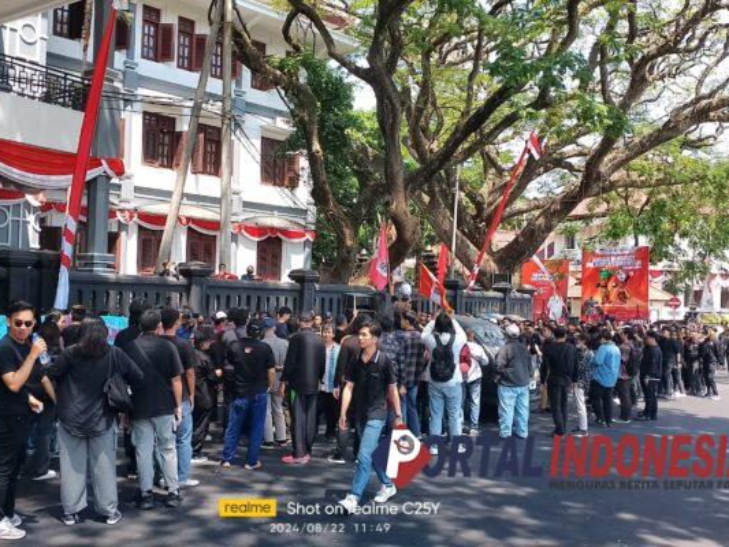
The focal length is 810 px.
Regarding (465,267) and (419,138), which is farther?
(465,267)

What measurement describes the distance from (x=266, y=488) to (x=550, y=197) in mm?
17250

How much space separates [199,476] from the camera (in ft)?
26.8

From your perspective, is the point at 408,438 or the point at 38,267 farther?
the point at 38,267

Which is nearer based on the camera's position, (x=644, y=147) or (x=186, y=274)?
(x=186, y=274)

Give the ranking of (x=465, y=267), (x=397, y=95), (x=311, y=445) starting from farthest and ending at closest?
1. (x=465, y=267)
2. (x=397, y=95)
3. (x=311, y=445)

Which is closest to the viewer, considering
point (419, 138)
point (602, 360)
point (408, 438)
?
point (408, 438)

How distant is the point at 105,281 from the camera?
11.7 meters

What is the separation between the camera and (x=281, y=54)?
26.5m

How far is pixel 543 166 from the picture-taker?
21.0 metres

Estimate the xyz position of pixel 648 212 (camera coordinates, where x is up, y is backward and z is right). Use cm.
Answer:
(171, -2312, 797)

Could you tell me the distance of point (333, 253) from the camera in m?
29.4

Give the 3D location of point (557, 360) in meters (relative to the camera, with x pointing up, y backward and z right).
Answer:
(-1.20, -11.36, 2.67)

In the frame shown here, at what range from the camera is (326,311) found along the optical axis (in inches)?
625

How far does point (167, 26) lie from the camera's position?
75.6 feet

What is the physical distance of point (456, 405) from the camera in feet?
32.2

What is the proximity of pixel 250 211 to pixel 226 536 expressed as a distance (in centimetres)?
2001

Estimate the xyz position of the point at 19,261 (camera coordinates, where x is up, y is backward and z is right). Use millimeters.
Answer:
(151, -10371, -4483)

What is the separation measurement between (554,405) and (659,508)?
12.5 ft

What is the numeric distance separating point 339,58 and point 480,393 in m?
7.63

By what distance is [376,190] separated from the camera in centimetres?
1787

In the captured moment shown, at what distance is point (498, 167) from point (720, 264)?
2055cm

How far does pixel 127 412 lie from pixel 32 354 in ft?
3.04
